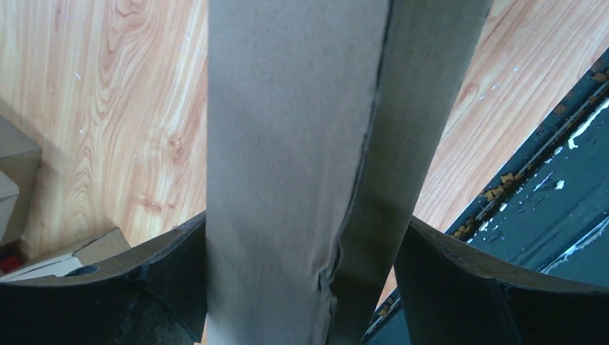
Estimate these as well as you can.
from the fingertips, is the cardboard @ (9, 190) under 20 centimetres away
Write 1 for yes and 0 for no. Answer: 0
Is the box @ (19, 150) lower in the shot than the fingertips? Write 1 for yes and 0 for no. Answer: 0.
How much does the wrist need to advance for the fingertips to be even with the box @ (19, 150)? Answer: 17.5 centimetres.
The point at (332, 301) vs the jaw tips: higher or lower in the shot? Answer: Lower.
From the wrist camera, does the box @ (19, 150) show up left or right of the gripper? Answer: Left.
